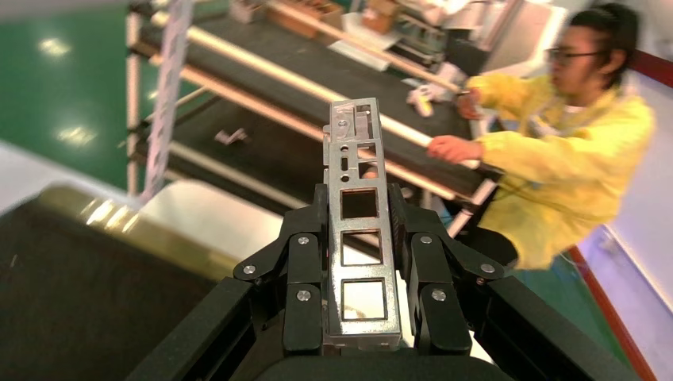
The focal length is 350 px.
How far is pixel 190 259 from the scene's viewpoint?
45.3cm

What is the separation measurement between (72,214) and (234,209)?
9.15 inches

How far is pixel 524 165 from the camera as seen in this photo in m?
1.016

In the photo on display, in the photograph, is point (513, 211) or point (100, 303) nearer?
point (100, 303)

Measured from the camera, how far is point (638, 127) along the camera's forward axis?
1080mm

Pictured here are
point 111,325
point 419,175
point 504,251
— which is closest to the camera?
point 111,325

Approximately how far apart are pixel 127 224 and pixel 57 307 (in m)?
0.125

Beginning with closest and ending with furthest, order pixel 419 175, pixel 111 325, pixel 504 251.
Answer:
1. pixel 111 325
2. pixel 419 175
3. pixel 504 251

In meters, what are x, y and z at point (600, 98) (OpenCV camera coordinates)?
(0.906, -0.331, 1.178)

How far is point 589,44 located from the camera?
3.391 ft

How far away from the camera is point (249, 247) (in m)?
0.562

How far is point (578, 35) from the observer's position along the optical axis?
1038 millimetres

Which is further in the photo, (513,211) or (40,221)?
(513,211)

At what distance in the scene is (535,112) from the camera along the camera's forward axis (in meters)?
1.417

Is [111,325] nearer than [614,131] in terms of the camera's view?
Yes

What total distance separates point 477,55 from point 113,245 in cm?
192.7

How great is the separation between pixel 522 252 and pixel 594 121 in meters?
0.566

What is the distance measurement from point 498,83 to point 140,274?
5.194ft

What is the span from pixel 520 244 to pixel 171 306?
1388mm

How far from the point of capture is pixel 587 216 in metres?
1.394

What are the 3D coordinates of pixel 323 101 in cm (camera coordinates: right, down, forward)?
(-4.1, -27.3, 101.8)

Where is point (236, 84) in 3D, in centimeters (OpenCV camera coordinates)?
(-28.4, -31.1, 97.2)

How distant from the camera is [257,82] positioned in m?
1.002
